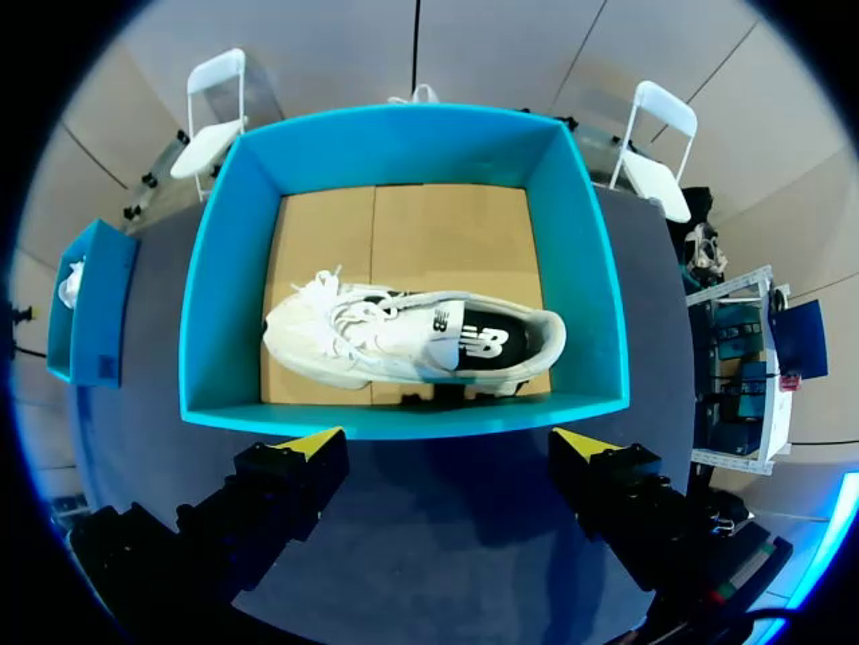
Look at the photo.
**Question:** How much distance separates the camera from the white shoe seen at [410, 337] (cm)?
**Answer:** 21.5 centimeters

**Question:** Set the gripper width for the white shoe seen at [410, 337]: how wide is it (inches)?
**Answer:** 2.9 inches

